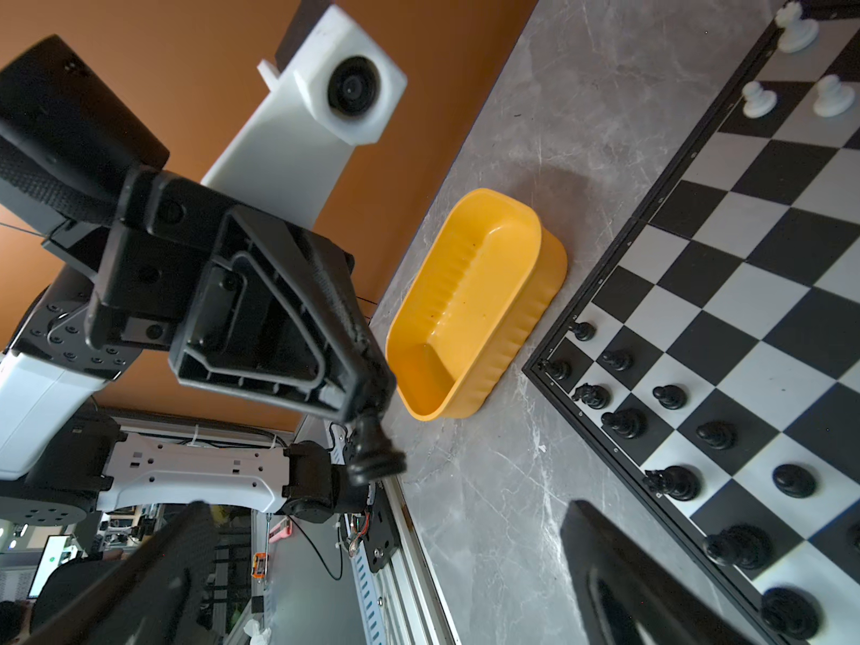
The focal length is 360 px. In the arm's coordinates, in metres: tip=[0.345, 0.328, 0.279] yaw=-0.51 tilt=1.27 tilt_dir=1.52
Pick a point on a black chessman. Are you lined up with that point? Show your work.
Black chessman: at (737, 547)
Where the gripper would land, going straight down: (714, 535)
Error right in the image ~ 0.007 m
Error up in the image ~ -0.005 m
Image right, in the arm's axes = (cos(yaw), sin(yaw)) = (cos(-0.51), sin(-0.51)) = (0.873, -0.488)
Image up, in the arm's axes = (-sin(yaw), cos(yaw)) = (0.488, 0.873)
Move = error right * image right + error up * image up = 0.007 * (0.873, -0.488) + (-0.005) * (0.488, 0.873) = (0.004, -0.008) m
Target = tip + move = (0.345, 0.328) + (0.004, -0.008) = (0.349, 0.320) m
Distance to move = sqrt(0.004**2 + (-0.008)**2) = 0.009 m
Lined up (within 0.02 m)? 0.009 < 0.02, so yes
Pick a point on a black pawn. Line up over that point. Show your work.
Black pawn: at (794, 480)
Where the gripper would land, going straight down: (714, 535)
Error right in the image ~ 0.042 m
Error up in the image ~ 0.022 m
Image right, in the arm's axes = (cos(yaw), sin(yaw)) = (cos(-0.51), sin(-0.51)) = (0.873, -0.488)
Image up, in the arm's axes = (-sin(yaw), cos(yaw)) = (0.488, 0.873)
Move = error right * image right + error up * image up = 0.042 * (0.873, -0.488) + 0.022 * (0.488, 0.873) = (0.047, -0.001) m
Target = tip + move = (0.345, 0.328) + (0.047, -0.001) = (0.392, 0.327) m
Distance to move = sqrt(0.047**2 + (-0.001)**2) = 0.047 m
Already lined up (within 0.02 m)? 0.047 >= 0.02, so no
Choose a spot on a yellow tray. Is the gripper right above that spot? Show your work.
Yellow tray: at (493, 272)
Where the gripper would land, going straight down: (714, 535)
Error right in the image ~ -0.130 m
Error up in the image ~ 0.273 m
Image right, in the arm's axes = (cos(yaw), sin(yaw)) = (cos(-0.51), sin(-0.51)) = (0.873, -0.488)
Image up, in the arm's axes = (-sin(yaw), cos(yaw)) = (0.488, 0.873)
Move = error right * image right + error up * image up = -0.130 * (0.873, -0.488) + 0.273 * (0.488, 0.873) = (0.020, 0.302) m
Target = tip + move = (0.345, 0.328) + (0.020, 0.302) = (0.365, 0.630) m
Distance to move = sqrt(0.020**2 + 0.302**2) = 0.303 m
Lined up (within 0.02 m)? 0.303 >= 0.02, so no
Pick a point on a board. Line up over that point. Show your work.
Board: at (747, 287)
Where the gripper would land, going straight down: (714, 535)
Error right in the image ~ 0.066 m
Error up in the image ~ 0.128 m
Image right, in the arm's axes = (cos(yaw), sin(yaw)) = (cos(-0.51), sin(-0.51)) = (0.873, -0.488)
Image up, in the arm's axes = (-sin(yaw), cos(yaw)) = (0.488, 0.873)
Move = error right * image right + error up * image up = 0.066 * (0.873, -0.488) + 0.128 * (0.488, 0.873) = (0.120, 0.080) m
Target = tip + move = (0.345, 0.328) + (0.120, 0.080) = (0.465, 0.408) m
Distance to move = sqrt(0.120**2 + 0.080**2) = 0.144 m
Already lined up (within 0.02 m)? 0.144 >= 0.02, so no
